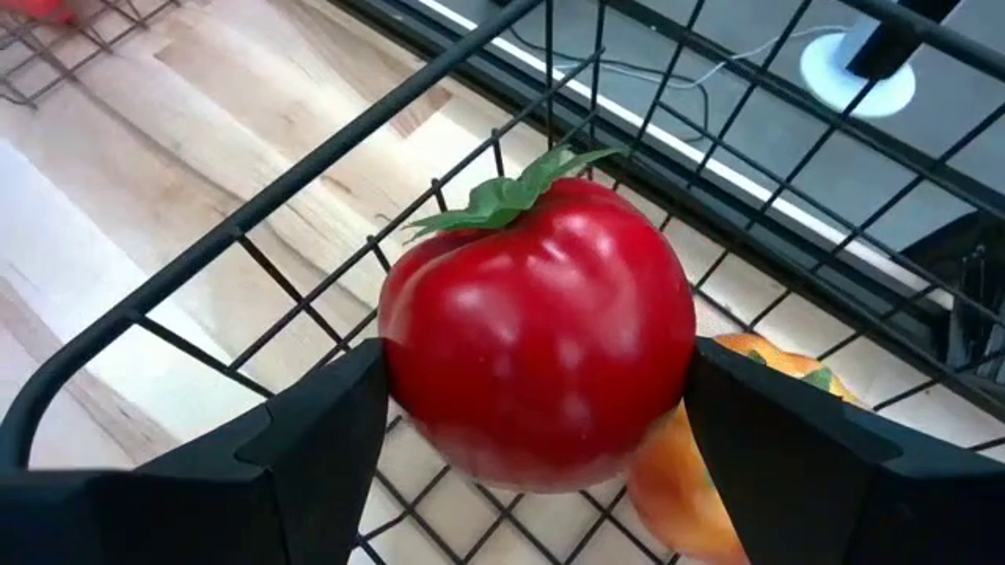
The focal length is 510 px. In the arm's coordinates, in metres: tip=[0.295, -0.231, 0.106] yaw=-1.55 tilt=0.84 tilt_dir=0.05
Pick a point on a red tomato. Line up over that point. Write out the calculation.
Red tomato: pixel (539, 308)
Where the gripper would land: (549, 365)
Error right in the image ≈ -0.003 m
Error up in the image ≈ 0.002 m
Image right, in the arm's axes = (cos(yaw), sin(yaw)) = (cos(-1.55), sin(-1.55)) = (0.021, -1.000)
Image up, in the arm's axes = (-sin(yaw), cos(yaw)) = (1.000, 0.021)
Move = error right × image right + error up × image up = -0.003 × (0.021, -1.000) + 0.002 × (1.000, 0.021) = (0.002, 0.003) m
Target = tip + move = (0.295, -0.231) + (0.002, 0.003) = (0.297, -0.228) m
Distance to move = √(0.002² + 0.003²) = 0.004 m
Lined up before the move (within 0.02 m)? 0.004 < 0.02, so yes
